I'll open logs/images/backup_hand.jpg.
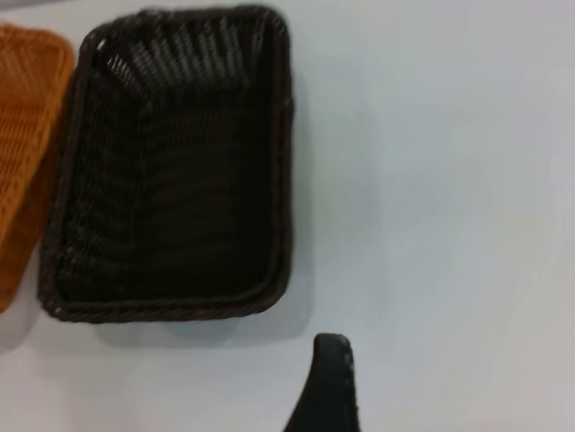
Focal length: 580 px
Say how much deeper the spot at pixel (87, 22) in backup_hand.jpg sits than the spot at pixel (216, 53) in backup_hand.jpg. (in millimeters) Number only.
112
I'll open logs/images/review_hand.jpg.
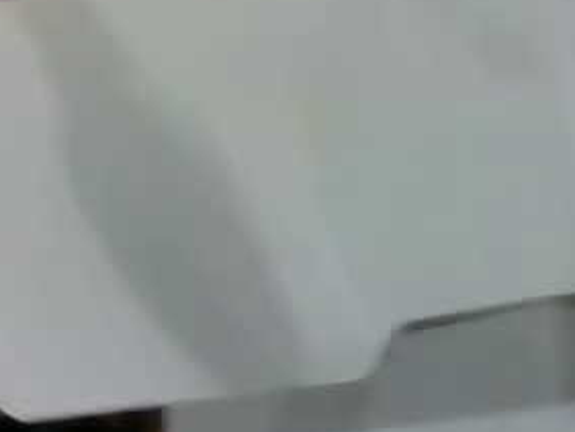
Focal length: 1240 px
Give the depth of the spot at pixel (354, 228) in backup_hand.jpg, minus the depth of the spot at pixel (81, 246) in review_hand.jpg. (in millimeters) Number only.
-156
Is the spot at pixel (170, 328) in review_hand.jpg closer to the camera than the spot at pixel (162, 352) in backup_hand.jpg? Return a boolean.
false
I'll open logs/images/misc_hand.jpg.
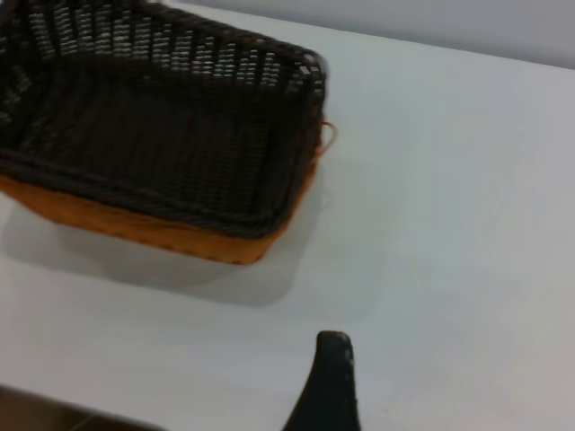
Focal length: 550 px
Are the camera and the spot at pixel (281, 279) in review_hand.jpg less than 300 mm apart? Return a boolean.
false
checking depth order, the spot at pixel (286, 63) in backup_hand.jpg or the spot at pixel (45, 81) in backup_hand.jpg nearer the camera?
spot at pixel (286, 63) in backup_hand.jpg
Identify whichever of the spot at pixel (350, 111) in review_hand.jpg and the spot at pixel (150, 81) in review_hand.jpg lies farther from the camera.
spot at pixel (150, 81) in review_hand.jpg
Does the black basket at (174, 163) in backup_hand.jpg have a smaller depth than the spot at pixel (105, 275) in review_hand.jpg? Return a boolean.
true
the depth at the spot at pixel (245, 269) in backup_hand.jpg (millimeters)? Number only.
563
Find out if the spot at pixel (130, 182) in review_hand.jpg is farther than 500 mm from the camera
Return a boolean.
true
